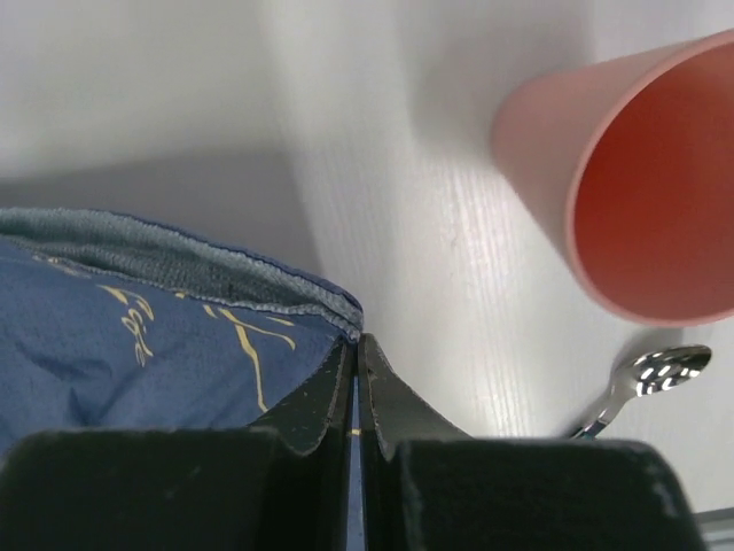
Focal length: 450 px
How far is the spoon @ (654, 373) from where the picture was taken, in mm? 289 millimeters
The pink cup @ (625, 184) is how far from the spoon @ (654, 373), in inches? 6.1 inches
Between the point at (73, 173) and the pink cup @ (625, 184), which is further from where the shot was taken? the point at (73, 173)
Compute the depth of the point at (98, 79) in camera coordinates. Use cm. 22.1 centimeters
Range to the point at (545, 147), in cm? 15.1 centimeters
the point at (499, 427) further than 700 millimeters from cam no
